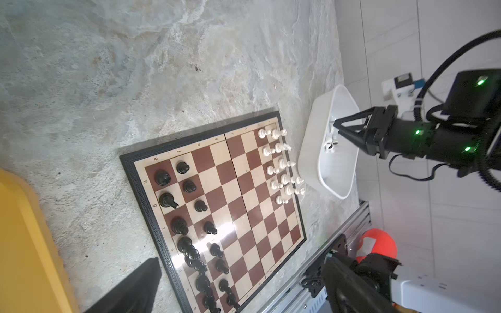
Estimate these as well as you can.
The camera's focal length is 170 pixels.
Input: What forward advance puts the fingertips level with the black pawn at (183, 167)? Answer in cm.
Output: 15.6 cm.
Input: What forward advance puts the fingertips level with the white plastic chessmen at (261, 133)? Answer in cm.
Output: 25.6 cm.
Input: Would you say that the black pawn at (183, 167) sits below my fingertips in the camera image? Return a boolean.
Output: False.
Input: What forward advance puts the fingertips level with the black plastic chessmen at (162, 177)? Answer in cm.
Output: 13.7 cm.
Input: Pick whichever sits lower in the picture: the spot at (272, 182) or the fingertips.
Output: The fingertips.
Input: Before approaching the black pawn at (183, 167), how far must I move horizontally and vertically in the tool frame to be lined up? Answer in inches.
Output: Left by 3.1 in; down by 0.9 in.
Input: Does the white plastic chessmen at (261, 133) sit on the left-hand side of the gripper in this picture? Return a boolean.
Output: False
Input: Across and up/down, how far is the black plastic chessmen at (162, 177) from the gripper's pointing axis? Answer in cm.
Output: Left by 10.0 cm; down by 2.5 cm.
